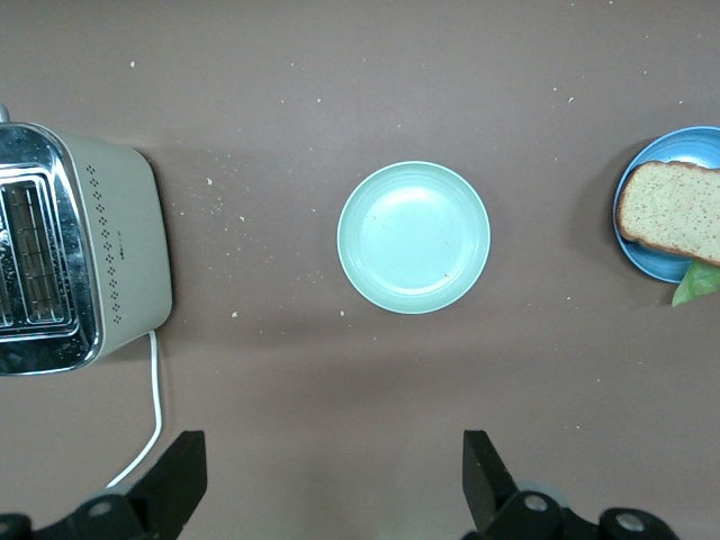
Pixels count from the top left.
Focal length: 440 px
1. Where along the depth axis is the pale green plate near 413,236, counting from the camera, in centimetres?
58.2 cm or so.
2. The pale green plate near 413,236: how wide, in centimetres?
Around 20.0 cm across.
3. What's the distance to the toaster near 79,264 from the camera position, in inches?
Its depth is about 16.6 in.
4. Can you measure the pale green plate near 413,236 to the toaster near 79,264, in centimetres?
About 38.2 cm, straight-line.
